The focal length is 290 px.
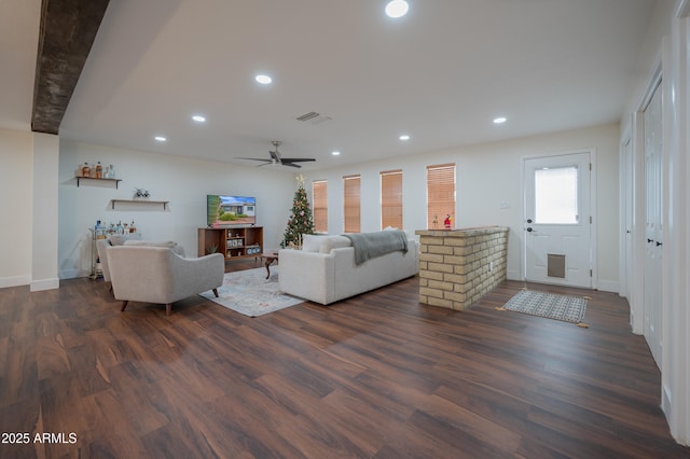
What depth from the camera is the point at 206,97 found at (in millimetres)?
3441

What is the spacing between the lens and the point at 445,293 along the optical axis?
3598 mm

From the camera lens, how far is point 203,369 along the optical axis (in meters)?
2.15

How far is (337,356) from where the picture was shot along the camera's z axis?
2352 millimetres

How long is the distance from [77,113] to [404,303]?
5.18 metres

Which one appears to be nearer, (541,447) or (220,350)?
(541,447)

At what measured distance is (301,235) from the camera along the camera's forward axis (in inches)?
288

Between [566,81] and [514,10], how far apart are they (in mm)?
1559

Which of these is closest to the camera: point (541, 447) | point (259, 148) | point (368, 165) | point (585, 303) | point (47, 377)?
point (541, 447)

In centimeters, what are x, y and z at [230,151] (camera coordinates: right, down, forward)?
(-246, -167, 615)

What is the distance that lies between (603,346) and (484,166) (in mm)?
3778

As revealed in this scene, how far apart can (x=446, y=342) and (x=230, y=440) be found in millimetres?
1884

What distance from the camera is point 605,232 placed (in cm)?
447

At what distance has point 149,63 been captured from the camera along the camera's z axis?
2.68 m

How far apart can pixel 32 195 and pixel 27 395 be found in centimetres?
425

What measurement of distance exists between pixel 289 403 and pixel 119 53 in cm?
317

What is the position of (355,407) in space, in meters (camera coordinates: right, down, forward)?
(0.06, 1.06, 1.70)

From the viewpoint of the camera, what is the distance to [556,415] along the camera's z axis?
163 cm

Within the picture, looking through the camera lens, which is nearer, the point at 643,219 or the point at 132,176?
the point at 643,219

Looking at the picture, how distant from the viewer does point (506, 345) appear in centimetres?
253

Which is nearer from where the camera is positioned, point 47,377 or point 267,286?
point 47,377

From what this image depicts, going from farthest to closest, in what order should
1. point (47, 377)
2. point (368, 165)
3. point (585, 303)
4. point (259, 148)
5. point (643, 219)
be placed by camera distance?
point (368, 165)
point (259, 148)
point (585, 303)
point (643, 219)
point (47, 377)

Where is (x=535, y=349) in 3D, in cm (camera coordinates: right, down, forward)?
(162, 102, 245)
